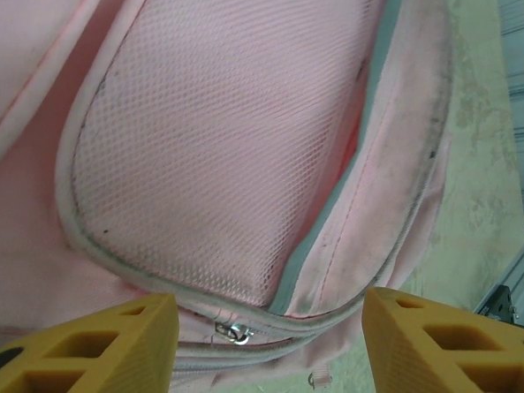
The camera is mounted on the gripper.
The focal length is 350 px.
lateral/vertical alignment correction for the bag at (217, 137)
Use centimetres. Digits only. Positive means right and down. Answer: (-1.7, -3.2)
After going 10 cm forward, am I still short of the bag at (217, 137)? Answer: No.
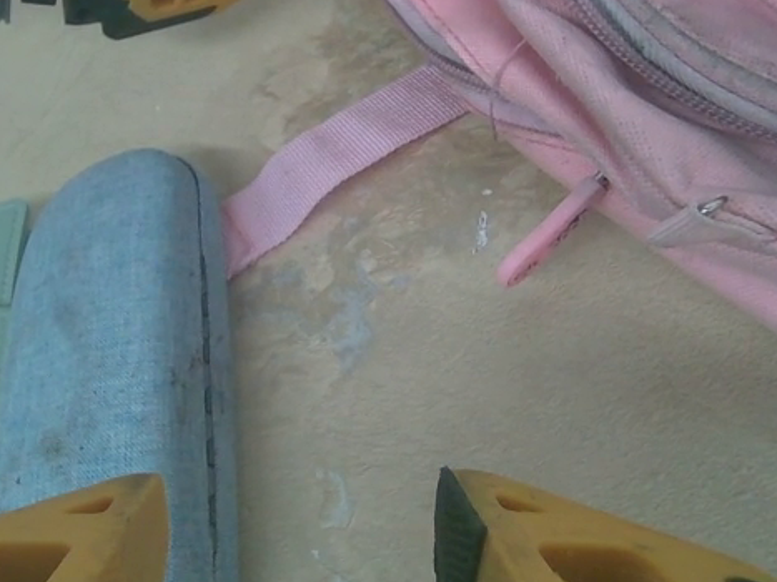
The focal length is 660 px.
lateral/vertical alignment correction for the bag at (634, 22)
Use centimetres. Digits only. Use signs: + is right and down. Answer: (5.8, -5.9)
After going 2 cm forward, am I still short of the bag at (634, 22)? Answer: Yes.
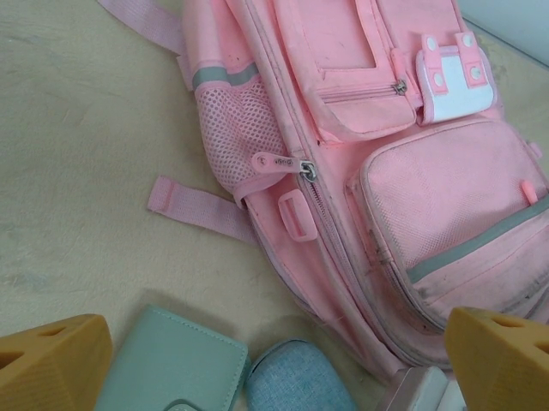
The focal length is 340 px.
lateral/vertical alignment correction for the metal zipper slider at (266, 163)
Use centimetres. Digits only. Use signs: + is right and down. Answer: (-0.5, -0.5)
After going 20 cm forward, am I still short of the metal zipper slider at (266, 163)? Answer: No.
